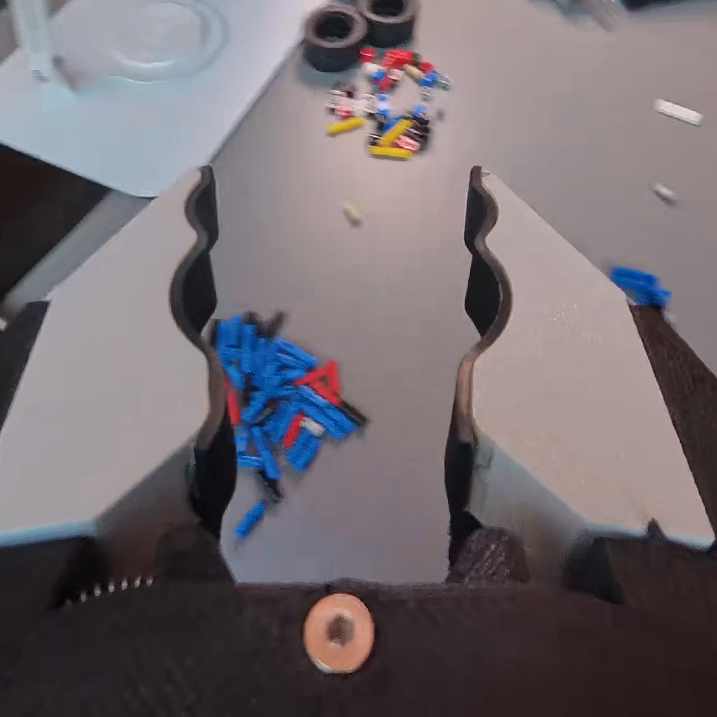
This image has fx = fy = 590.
(1) What distance separates the point at (602,240) from the point at (577,177) in metres?
Solution: 0.044 meters
(2) Please verify whether the lens is less than 0.8 meters from the book stand seen at (142,73).
Solution: yes
(3) The point at (618,320) is less than 0.19 meters from camera, true?
Solution: yes
(4) camera to the point at (294,117) distance pls
Measure in metres.
Solution: 0.350 meters
